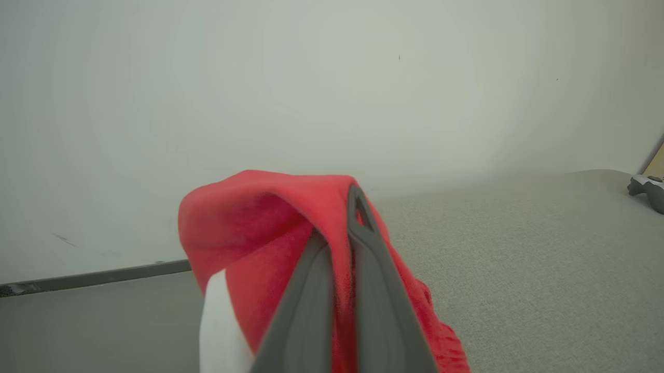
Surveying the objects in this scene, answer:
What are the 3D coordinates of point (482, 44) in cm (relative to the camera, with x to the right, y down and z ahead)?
(36.4, -39.9, 61.3)

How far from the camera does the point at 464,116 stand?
70.5cm

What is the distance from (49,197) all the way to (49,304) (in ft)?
1.276

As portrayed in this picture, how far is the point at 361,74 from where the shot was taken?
1.944 feet

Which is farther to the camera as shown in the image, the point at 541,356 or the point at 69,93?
the point at 69,93

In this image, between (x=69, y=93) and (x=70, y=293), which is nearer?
(x=69, y=93)

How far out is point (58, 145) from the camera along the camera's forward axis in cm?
53.7

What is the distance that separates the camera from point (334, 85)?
0.593 meters

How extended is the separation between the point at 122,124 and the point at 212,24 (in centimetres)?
29.2

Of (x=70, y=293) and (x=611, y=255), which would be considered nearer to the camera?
(x=611, y=255)

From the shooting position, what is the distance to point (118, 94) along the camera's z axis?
0.515 m

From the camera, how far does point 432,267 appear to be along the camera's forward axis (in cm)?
38.9

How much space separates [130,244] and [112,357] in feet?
0.943

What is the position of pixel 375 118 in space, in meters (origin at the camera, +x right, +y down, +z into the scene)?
(0.107, -0.228, 0.655)

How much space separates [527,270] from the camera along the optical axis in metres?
0.377

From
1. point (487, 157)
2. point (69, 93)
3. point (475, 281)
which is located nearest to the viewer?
point (475, 281)

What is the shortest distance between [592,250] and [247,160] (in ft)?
2.325

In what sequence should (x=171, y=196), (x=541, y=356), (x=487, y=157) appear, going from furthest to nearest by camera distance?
(x=487, y=157) > (x=171, y=196) > (x=541, y=356)

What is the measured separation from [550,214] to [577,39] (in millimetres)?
544

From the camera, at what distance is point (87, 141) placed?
54.8cm

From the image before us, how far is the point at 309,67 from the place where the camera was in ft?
1.845

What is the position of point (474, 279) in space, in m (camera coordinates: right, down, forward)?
(0.202, 0.103, 0.365)

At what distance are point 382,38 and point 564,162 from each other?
31.27 inches
